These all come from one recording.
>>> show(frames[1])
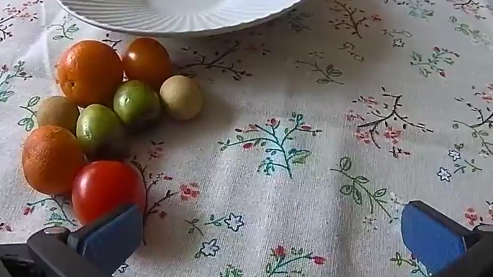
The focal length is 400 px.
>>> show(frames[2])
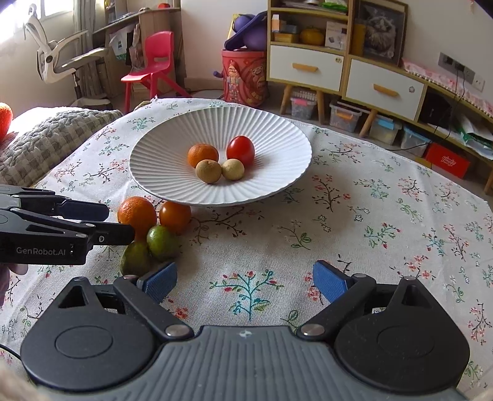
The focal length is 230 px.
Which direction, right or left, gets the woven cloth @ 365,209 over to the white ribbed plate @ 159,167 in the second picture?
left
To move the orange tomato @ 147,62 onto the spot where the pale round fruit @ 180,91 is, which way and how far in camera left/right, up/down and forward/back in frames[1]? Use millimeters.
right 23 / down 18 / back 8
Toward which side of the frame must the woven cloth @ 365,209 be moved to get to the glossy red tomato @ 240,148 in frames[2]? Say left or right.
left
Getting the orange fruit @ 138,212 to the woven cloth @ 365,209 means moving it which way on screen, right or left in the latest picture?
right
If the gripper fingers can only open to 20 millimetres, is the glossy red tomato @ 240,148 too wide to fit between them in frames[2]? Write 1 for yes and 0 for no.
1
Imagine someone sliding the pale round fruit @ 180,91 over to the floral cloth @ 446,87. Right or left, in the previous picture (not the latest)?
right
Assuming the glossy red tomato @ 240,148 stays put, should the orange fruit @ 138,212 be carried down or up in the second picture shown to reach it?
up
